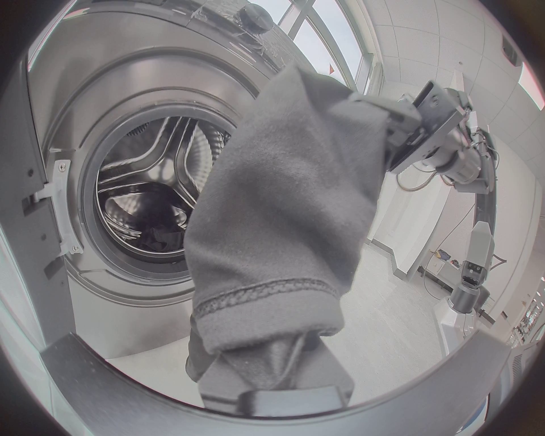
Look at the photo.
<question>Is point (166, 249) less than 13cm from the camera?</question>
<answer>No.</answer>
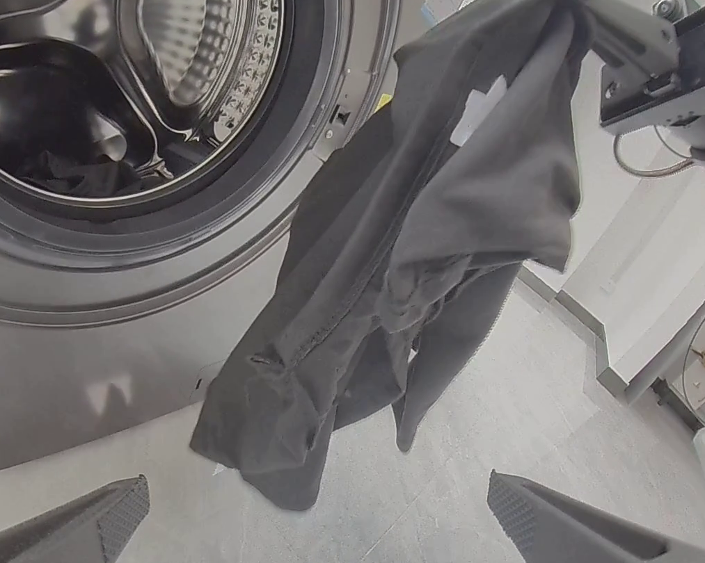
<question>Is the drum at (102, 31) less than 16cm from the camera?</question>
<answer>No.</answer>
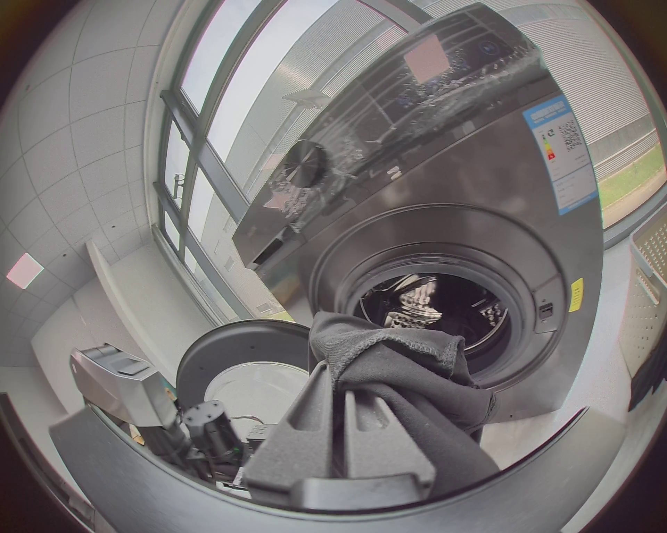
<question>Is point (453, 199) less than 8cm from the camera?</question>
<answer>No.</answer>
